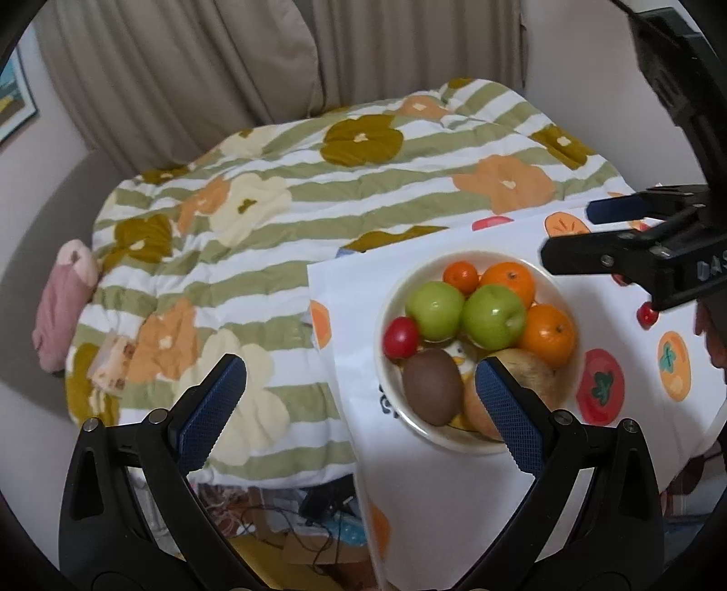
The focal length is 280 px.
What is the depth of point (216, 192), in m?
0.771
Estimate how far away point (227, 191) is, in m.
0.764
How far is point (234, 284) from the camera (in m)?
0.604
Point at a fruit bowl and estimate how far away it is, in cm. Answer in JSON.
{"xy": [453, 438], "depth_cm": 18.1}
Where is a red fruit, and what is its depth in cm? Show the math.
Location: (402, 333)
Opposite edges: (400, 316), (400, 358)
Size in the image = 358 - 316 = 42 px
Real size ≈ 3.5 cm
Depth = focal length × real size / size in the image = 280 × 3.5 / 42 = 23.3 cm
